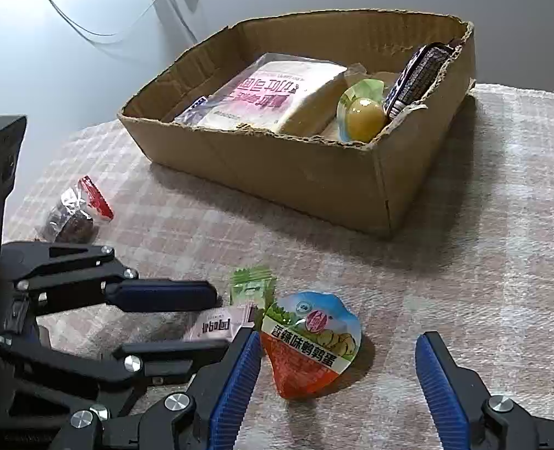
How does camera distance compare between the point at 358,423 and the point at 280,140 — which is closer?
the point at 358,423

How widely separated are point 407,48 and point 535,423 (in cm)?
26.7

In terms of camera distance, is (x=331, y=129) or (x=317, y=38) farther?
(x=317, y=38)

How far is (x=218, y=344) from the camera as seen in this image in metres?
0.142

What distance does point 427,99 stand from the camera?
0.131m

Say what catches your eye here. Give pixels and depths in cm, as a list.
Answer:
- orange pouch [312,343]: 13.1 cm

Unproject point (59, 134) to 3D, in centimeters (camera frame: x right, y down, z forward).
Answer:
(-42.0, -17.5, 53.1)

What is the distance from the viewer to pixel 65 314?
0.752ft

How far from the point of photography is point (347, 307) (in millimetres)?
153

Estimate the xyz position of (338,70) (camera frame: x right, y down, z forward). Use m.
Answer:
(0.042, -0.118, 0.235)

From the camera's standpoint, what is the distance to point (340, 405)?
0.407 ft

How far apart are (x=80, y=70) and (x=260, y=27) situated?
0.455 meters

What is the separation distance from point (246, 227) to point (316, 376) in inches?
4.26

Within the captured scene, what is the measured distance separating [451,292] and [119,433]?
14.2 centimetres

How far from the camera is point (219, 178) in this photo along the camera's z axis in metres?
0.236

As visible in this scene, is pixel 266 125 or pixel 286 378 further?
pixel 266 125

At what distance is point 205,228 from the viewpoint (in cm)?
22.6

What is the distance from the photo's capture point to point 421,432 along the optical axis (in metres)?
0.104
